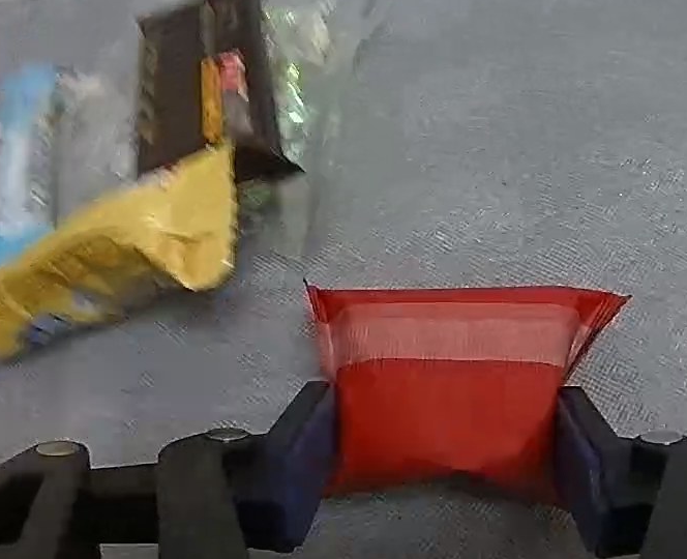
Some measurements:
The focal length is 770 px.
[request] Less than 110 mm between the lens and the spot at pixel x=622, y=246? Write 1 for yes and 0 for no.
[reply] 0
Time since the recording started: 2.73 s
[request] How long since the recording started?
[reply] It has been 2.73 s since the recording started.
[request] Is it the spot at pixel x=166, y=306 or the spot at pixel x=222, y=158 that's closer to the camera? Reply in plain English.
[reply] It looks like the spot at pixel x=222, y=158 is nearer.
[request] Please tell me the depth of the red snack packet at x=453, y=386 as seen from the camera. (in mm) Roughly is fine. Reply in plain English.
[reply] The depth is 136 mm.
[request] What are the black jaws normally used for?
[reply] Gripping and holding objects
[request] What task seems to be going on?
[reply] Picking up a red packet
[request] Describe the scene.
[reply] A red packet sits between two dark gripper fingers above a grey, textured surface. At the upper left are a yellow packet, a dark brown package and some clear, shiny wrapping, with a blue and white item at the left edge.
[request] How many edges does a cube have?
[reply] A cube has 12 edges.
